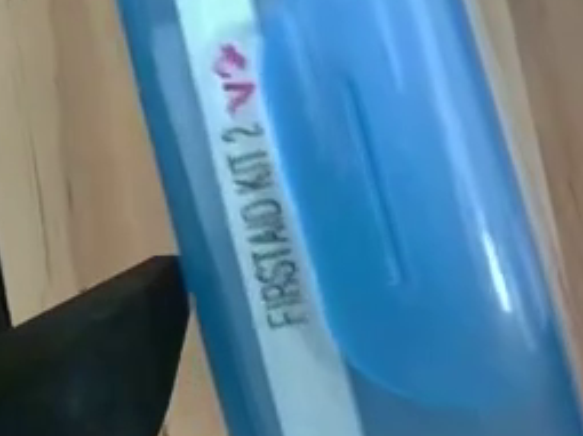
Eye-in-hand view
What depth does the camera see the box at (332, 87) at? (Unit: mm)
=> It's about 83 mm away.
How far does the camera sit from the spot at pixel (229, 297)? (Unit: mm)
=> About 88 mm.
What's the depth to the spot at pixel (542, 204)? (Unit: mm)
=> 206 mm from the camera.
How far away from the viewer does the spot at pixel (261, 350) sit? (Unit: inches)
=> Estimated at 3.4 in.
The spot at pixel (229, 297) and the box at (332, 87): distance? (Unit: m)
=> Estimated: 0.027 m.
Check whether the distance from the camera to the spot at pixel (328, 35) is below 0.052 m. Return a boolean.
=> False
